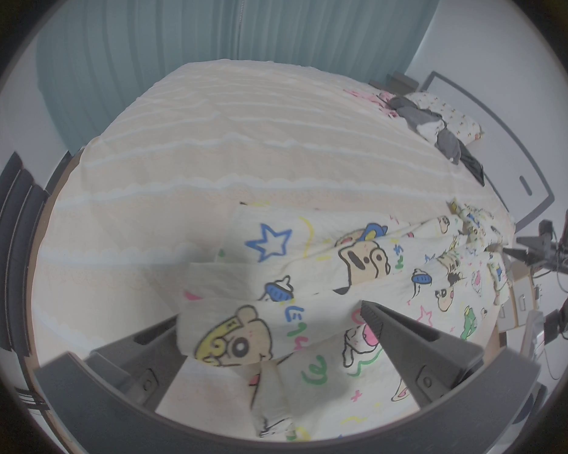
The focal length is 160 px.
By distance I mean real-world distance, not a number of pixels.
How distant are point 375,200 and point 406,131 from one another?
0.437 metres

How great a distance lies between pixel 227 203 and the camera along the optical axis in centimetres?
13.5

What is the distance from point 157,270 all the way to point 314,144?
9.17 inches

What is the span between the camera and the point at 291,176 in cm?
16.6

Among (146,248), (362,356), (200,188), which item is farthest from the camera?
(200,188)

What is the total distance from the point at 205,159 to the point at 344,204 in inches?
6.38

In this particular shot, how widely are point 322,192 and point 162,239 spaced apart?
15.6cm

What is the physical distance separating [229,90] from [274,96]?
0.378ft

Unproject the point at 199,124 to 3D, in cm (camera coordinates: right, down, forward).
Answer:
(-13.0, -15.8, 19.8)

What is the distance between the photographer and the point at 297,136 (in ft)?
0.698

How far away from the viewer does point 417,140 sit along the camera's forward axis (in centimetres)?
36.0

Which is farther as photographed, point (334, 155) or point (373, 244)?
point (334, 155)

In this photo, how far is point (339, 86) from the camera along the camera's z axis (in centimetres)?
50.0

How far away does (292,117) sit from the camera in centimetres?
24.5

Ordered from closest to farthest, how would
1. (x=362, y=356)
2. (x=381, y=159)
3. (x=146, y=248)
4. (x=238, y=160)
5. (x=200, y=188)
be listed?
(x=362, y=356)
(x=146, y=248)
(x=200, y=188)
(x=238, y=160)
(x=381, y=159)

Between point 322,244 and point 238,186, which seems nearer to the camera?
point 322,244

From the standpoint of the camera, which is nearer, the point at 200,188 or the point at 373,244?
the point at 373,244

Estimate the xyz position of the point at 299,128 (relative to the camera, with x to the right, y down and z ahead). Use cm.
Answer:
(2.4, -15.6, 22.6)

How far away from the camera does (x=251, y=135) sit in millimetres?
195

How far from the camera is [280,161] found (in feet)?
0.576

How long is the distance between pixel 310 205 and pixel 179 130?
222 millimetres

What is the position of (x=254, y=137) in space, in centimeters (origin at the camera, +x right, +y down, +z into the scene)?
(-3.9, -12.2, 19.4)

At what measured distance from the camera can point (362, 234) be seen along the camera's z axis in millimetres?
114
